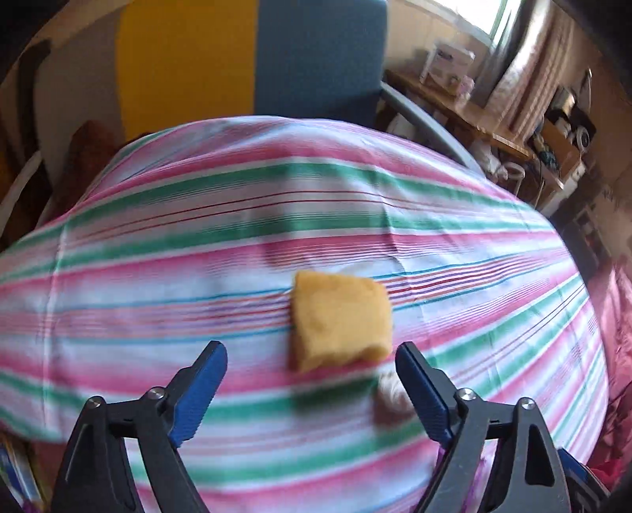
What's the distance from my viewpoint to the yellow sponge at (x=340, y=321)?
5.6 in, roughly.
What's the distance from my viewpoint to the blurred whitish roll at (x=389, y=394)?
5.4 in, roughly.
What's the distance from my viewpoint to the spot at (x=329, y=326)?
5.4 in, roughly.
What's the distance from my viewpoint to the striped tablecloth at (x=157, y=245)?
6.9 in, roughly.
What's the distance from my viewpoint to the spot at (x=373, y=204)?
8.3 in, roughly.
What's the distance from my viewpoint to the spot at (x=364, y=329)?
5.6 in, roughly.
